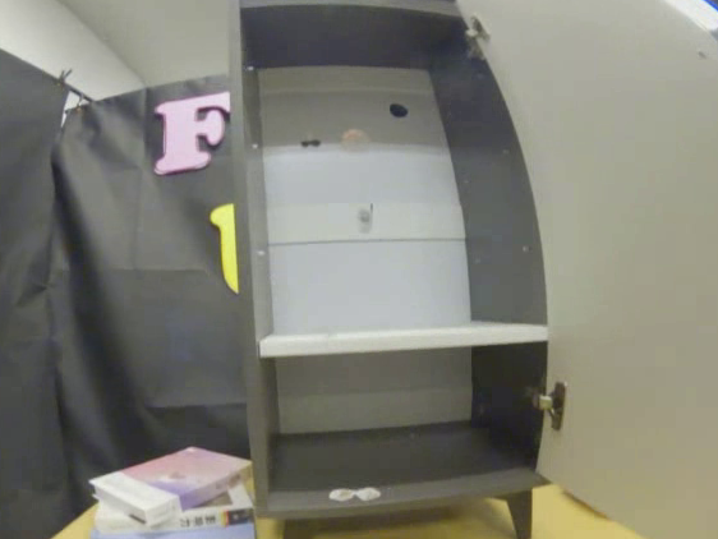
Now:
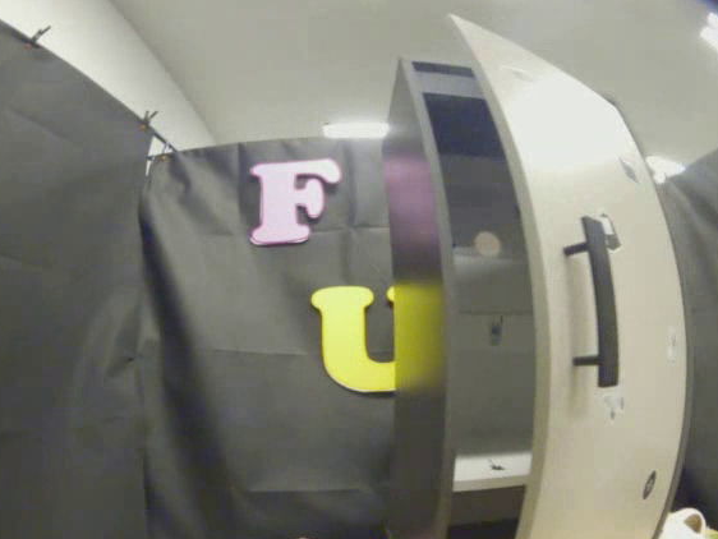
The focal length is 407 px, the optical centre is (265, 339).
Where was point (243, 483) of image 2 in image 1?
[147, 398]
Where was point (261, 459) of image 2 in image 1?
[166, 376]
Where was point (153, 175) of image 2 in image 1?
[67, 125]
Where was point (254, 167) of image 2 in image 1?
[159, 107]
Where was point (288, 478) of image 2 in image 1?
[193, 394]
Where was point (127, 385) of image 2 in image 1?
[38, 311]
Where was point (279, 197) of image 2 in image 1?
[181, 130]
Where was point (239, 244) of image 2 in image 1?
[144, 176]
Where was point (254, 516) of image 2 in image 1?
[161, 433]
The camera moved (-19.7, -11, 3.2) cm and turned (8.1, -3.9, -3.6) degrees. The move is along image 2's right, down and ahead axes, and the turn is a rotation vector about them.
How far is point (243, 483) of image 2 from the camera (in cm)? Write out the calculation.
In image 1: (147, 398)
Lens distortion: too large to triangulate
Estimated depth ≈ 104.1 cm
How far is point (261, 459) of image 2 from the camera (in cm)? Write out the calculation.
In image 1: (166, 376)
Lens distortion: too large to triangulate
Estimated depth ≈ 104.8 cm
